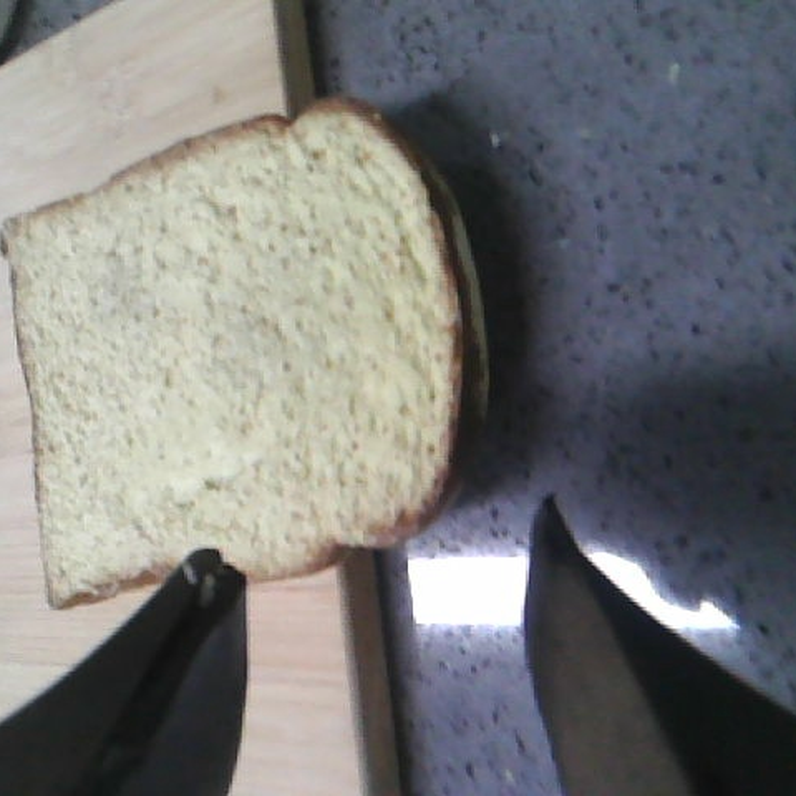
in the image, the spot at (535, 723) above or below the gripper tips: below
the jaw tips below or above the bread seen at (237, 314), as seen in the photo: below
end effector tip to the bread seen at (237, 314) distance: 10.6 cm
